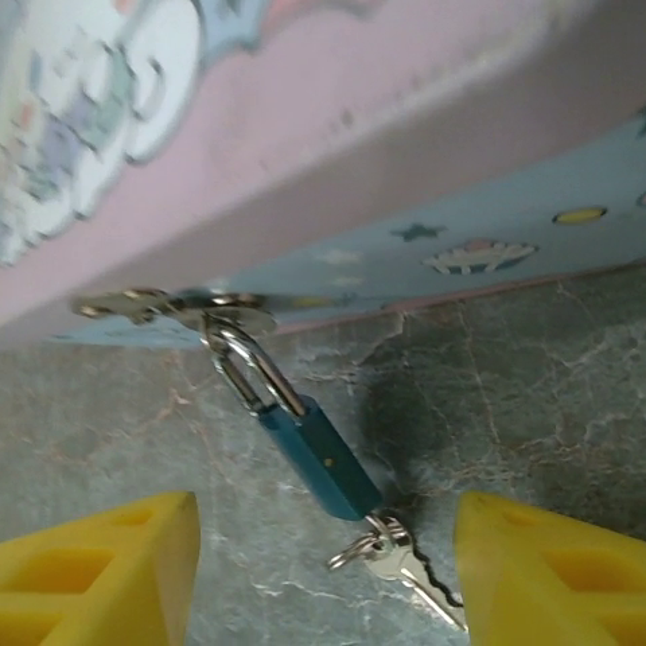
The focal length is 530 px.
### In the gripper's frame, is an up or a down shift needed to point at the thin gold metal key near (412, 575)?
down

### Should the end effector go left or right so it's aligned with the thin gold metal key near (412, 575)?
right

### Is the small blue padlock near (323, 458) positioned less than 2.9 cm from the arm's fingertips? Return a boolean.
true

